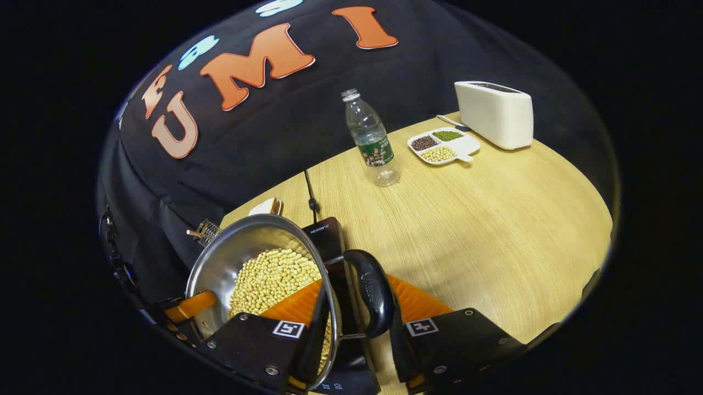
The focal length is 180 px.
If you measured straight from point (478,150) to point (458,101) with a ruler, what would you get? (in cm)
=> 18.2 centimetres
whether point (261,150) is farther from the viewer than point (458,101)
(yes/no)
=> Yes
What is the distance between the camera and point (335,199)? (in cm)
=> 37.9 centimetres
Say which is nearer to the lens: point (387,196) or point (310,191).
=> Point (387,196)
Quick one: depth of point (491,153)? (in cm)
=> 27.4 centimetres
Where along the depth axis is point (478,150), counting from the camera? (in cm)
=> 29.9 centimetres
